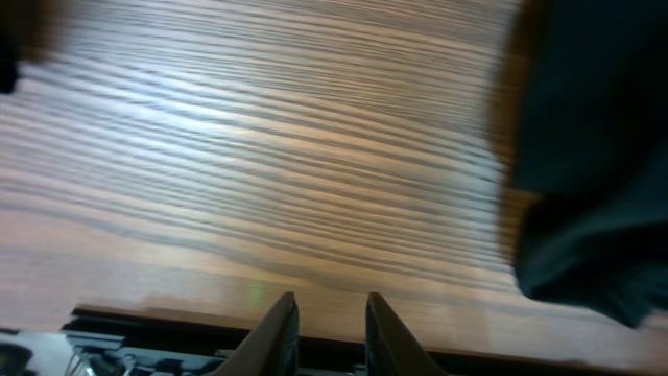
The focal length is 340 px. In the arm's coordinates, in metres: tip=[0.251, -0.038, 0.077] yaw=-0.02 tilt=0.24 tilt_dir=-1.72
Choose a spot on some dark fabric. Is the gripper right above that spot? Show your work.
Dark fabric: at (592, 137)
Spot straight below the gripper: (339, 138)
Offset right in the image ≈ 0.119 m
Offset up in the image ≈ 0.006 m
Image right, in the arm's axes = (cos(yaw), sin(yaw)) = (cos(-0.02), sin(-0.02)) = (1.000, -0.020)
Image up, in the arm's axes = (-sin(yaw), cos(yaw)) = (0.020, 1.000)
Move = offset right × image right + offset up × image up = 0.119 × (1.000, -0.020) + 0.006 × (0.020, 1.000) = (0.119, 0.004) m
Goal = tip + move = (0.251, -0.038) + (0.119, 0.004) = (0.370, -0.034) m
Length of the move = √(0.119² + 0.004²) = 0.119 m
Lined up (within 0.02 m)? 0.119 ≥ 0.02, so no
